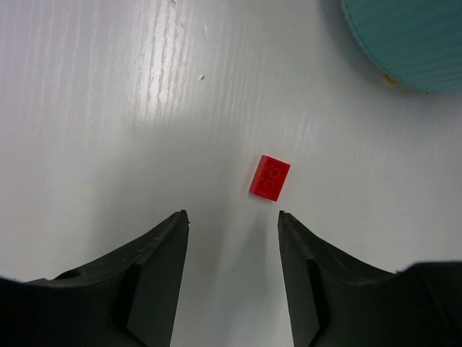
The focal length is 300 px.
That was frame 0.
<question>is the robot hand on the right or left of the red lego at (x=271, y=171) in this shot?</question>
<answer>Left</answer>
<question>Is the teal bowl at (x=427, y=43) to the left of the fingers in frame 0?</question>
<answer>Nope</answer>
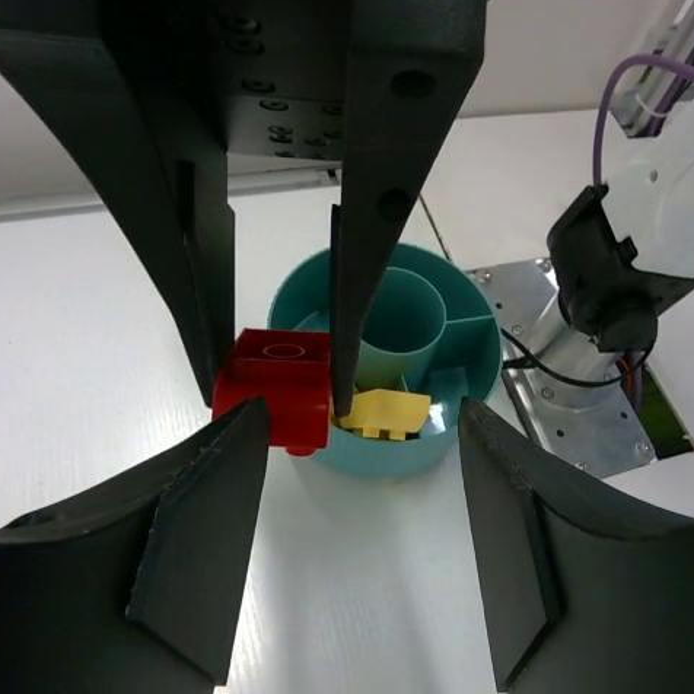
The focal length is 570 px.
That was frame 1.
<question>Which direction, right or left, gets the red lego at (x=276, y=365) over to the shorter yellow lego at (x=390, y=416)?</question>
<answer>Right</answer>
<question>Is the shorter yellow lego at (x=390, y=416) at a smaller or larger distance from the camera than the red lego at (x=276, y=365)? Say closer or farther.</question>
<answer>Farther</answer>
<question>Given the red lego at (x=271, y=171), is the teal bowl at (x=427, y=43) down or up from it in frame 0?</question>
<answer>Up</answer>
